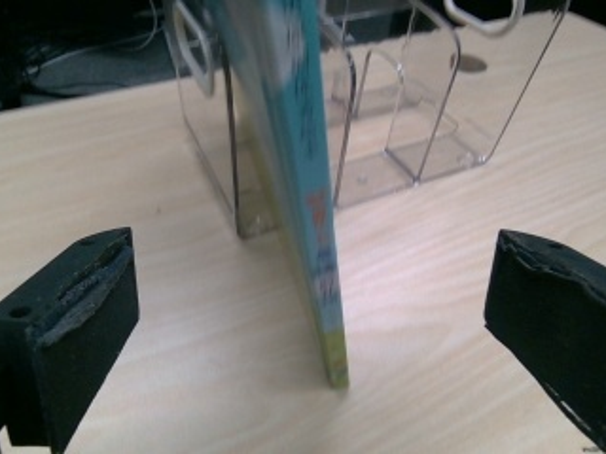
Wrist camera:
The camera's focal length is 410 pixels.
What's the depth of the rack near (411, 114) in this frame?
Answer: Roughly 13.1 in.
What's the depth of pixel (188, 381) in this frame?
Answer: Roughly 9.0 in.
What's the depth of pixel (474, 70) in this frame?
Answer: Roughly 14.2 in.
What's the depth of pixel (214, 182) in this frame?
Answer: Roughly 13.0 in.
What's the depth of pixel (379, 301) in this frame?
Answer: Roughly 10.8 in.
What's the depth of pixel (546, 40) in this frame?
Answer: Roughly 11.9 in.
